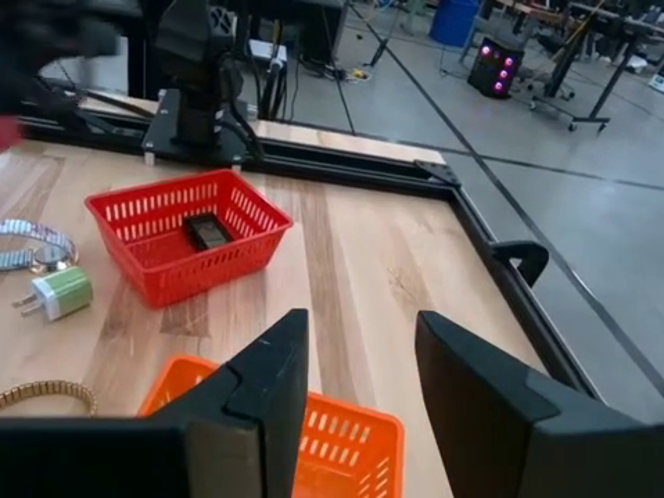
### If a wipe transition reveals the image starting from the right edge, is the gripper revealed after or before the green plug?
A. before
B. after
A

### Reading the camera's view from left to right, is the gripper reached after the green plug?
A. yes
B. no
A

